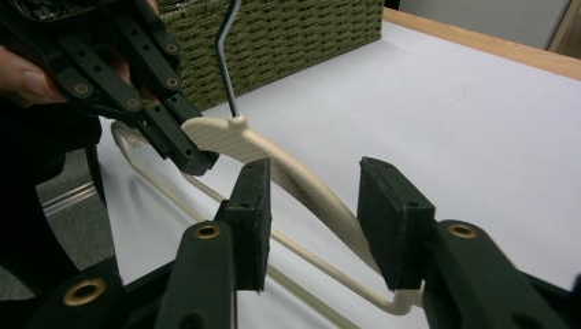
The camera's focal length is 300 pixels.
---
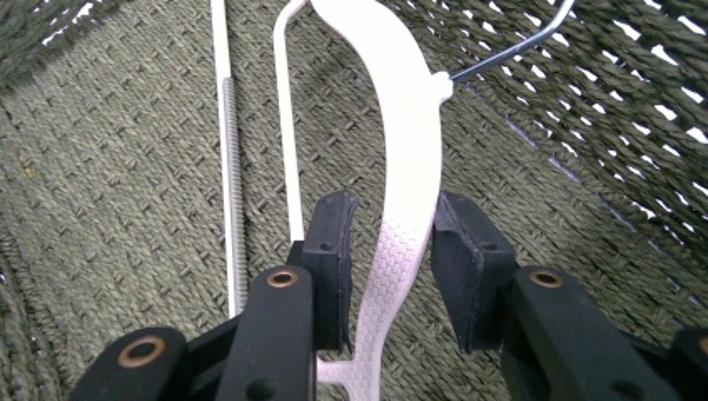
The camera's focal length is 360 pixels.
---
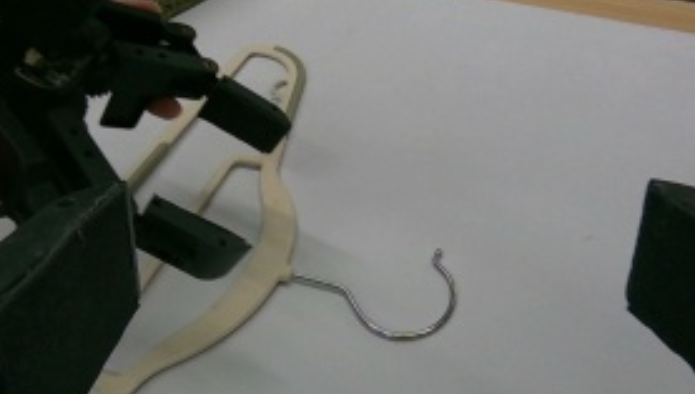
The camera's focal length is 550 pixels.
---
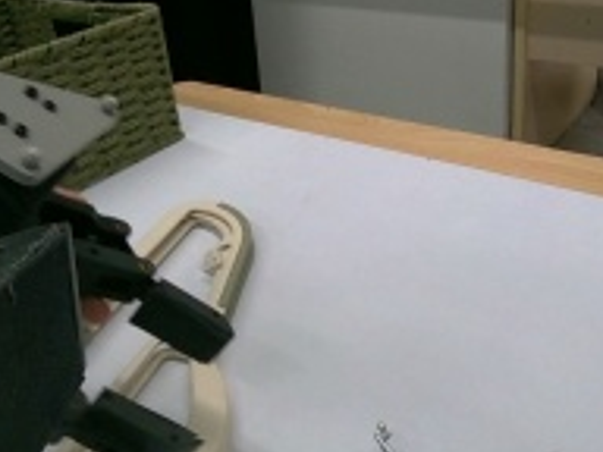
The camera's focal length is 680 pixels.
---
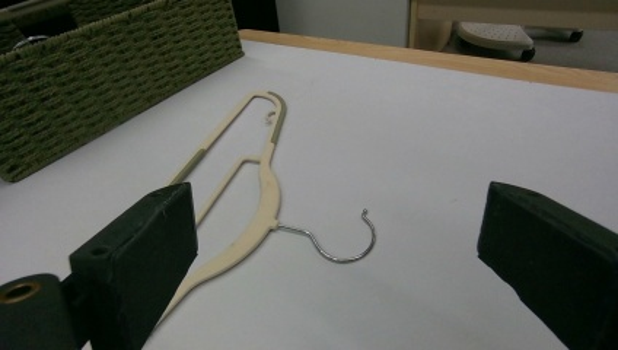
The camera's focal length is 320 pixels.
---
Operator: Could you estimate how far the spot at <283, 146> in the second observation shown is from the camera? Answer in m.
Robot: approximately 0.193 m
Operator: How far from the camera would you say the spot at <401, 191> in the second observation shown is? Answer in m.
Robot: approximately 0.079 m
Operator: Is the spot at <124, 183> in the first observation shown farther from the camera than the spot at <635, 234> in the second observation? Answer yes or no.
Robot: yes
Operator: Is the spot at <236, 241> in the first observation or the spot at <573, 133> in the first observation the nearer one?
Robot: the spot at <236, 241> in the first observation
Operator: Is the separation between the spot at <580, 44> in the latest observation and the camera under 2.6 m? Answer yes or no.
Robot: yes
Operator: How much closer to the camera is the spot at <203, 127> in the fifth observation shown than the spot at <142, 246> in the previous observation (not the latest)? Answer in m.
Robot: 0.074 m
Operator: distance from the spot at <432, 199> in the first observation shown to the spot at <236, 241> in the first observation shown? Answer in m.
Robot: approximately 0.215 m
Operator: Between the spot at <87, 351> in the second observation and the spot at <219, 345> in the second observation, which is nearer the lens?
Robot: the spot at <219, 345> in the second observation
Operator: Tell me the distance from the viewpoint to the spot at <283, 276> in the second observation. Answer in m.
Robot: approximately 0.073 m
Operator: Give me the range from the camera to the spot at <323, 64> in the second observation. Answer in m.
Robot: approximately 0.203 m
